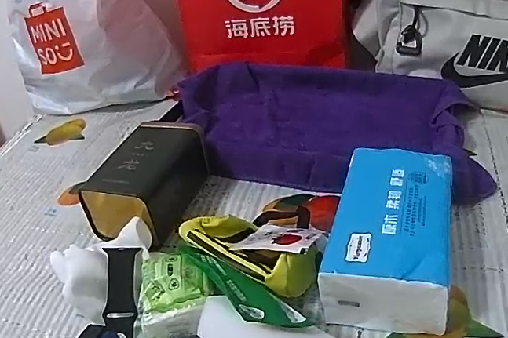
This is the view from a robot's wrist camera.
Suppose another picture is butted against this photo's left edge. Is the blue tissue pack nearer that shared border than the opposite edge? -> No.
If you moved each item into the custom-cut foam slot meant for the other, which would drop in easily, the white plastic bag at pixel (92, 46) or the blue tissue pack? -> The blue tissue pack.
